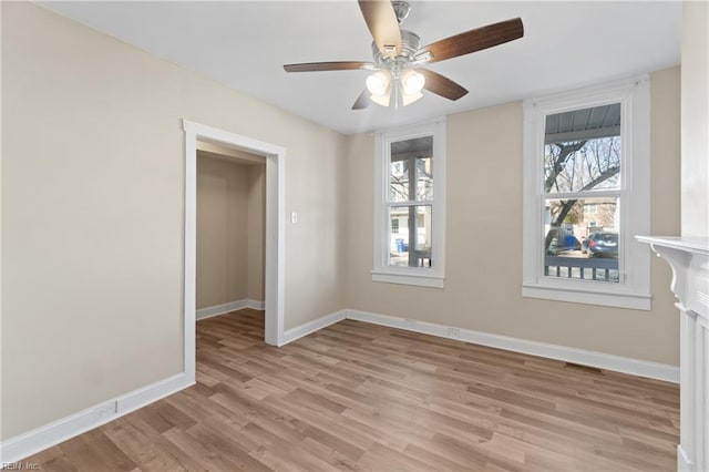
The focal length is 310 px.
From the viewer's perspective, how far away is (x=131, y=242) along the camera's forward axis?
7.41ft

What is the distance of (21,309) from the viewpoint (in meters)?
1.80

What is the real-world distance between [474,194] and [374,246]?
147cm

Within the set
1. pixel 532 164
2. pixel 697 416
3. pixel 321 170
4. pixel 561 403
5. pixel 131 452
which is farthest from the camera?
pixel 321 170

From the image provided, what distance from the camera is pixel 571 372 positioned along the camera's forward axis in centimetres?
282

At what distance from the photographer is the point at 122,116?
2205 mm

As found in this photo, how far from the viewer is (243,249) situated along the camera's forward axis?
5.29m

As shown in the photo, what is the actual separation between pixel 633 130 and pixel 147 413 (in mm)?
4569

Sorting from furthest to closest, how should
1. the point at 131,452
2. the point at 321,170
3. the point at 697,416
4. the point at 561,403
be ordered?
the point at 321,170 > the point at 561,403 > the point at 131,452 > the point at 697,416

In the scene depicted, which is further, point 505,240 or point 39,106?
point 505,240

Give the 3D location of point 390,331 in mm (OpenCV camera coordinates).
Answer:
(461, 1226, 3971)

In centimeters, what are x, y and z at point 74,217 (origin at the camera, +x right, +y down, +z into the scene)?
(-179, -12, 199)

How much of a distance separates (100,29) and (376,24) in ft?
6.36

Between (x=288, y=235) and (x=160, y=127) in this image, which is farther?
(x=288, y=235)

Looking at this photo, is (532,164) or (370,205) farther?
(370,205)

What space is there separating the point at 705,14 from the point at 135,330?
11.8 ft

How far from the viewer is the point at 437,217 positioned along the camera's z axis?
12.6 ft

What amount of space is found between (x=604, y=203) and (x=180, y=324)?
400cm

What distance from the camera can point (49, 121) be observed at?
1887 mm

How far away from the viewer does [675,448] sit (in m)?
1.84

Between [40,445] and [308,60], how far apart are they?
10.1ft

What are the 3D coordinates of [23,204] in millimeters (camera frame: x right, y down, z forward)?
(-1916, -183, 1798)

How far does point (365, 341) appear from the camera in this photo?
362cm
